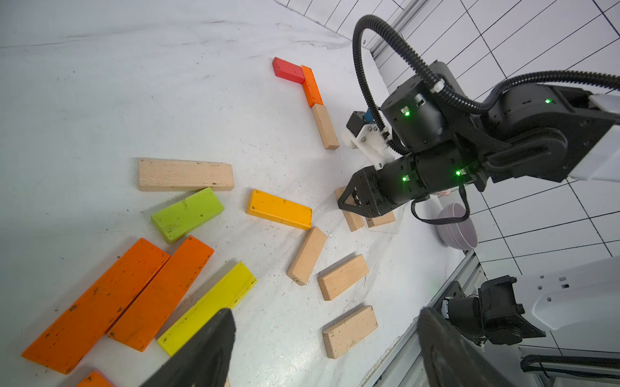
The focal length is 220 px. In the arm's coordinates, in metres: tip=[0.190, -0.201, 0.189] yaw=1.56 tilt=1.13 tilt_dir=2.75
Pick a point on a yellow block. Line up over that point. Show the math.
Yellow block: at (233, 286)
Going straight down, the gripper lands at: (211, 323)
Offset right in the image: about 0.011 m
Offset up in the image: about 0.030 m
Image right, in the arm's axes = (cos(yaw), sin(yaw)) = (cos(1.56), sin(1.56)) = (0.011, 1.000)
Image up, in the arm's axes = (-sin(yaw), cos(yaw)) = (-1.000, 0.011)
Move = offset right * image right + offset up * image up = 0.011 * (0.011, 1.000) + 0.030 * (-1.000, 0.011) = (-0.030, 0.011) m
Goal = tip + move = (0.190, -0.201) + (-0.030, 0.011) = (0.160, -0.190) m
Distance to move = sqrt((-0.030)^2 + 0.011^2) = 0.032 m
Already lined up (within 0.02 m)? 0.032 >= 0.02, so no
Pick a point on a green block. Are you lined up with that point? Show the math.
Green block: at (188, 214)
Going straight down, the gripper lands at: (211, 323)
Offset right in the image: about -0.048 m
Offset up in the image: about 0.090 m
Image right, in the arm's axes = (cos(yaw), sin(yaw)) = (cos(1.56), sin(1.56)) = (0.011, 1.000)
Image up, in the arm's axes = (-sin(yaw), cos(yaw)) = (-1.000, 0.011)
Move = offset right * image right + offset up * image up = -0.048 * (0.011, 1.000) + 0.090 * (-1.000, 0.011) = (-0.091, -0.047) m
Goal = tip + move = (0.190, -0.201) + (-0.091, -0.047) = (0.099, -0.248) m
Distance to move = sqrt((-0.091)^2 + (-0.047)^2) = 0.102 m
Lined up (within 0.02 m)? 0.102 >= 0.02, so no
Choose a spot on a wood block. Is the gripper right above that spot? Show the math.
Wood block: at (164, 175)
Going straight down, the gripper lands at: (211, 323)
Offset right in the image: about -0.078 m
Offset up in the image: about 0.123 m
Image right, in the arm's axes = (cos(yaw), sin(yaw)) = (cos(1.56), sin(1.56)) = (0.011, 1.000)
Image up, in the arm's axes = (-sin(yaw), cos(yaw)) = (-1.000, 0.011)
Move = offset right * image right + offset up * image up = -0.078 * (0.011, 1.000) + 0.123 * (-1.000, 0.011) = (-0.124, -0.077) m
Goal = tip + move = (0.190, -0.201) + (-0.124, -0.077) = (0.066, -0.278) m
Distance to move = sqrt((-0.124)^2 + (-0.077)^2) = 0.146 m
Lined up (within 0.02 m)? 0.146 >= 0.02, so no
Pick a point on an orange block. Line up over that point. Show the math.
Orange block: at (69, 337)
Going straight down, the gripper lands at: (211, 323)
Offset right in the image: about -0.094 m
Offset up in the image: about -0.009 m
Image right, in the arm's axes = (cos(yaw), sin(yaw)) = (cos(1.56), sin(1.56)) = (0.011, 1.000)
Image up, in the arm's axes = (-sin(yaw), cos(yaw)) = (-1.000, 0.011)
Move = offset right * image right + offset up * image up = -0.094 * (0.011, 1.000) + (-0.009) * (-1.000, 0.011) = (0.008, -0.094) m
Goal = tip + move = (0.190, -0.201) + (0.008, -0.094) = (0.198, -0.295) m
Distance to move = sqrt(0.008^2 + (-0.094)^2) = 0.094 m
Already lined up (within 0.02 m)? 0.094 >= 0.02, so no
